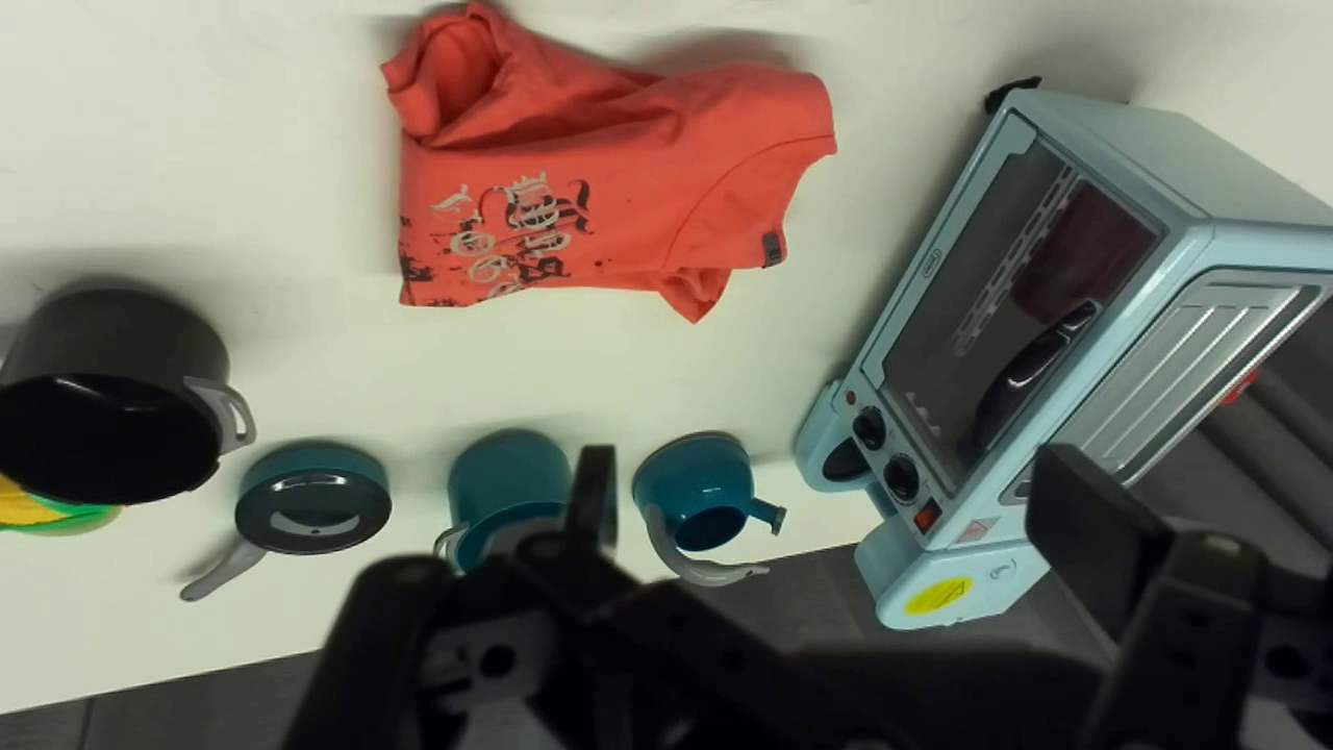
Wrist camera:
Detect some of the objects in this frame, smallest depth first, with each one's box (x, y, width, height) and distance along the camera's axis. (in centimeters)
- red t-shirt: [382, 4, 453, 318], 41.9 cm
- black cooking pot: [0, 289, 255, 216], 47.0 cm
- yellow green object: [0, 476, 120, 59], 47.6 cm
- light blue toaster oven: [796, 91, 537, 538], 48.3 cm
- small teal frying pan: [180, 443, 212, 159], 58.5 cm
- teal saucepan: [435, 429, 137, 144], 61.2 cm

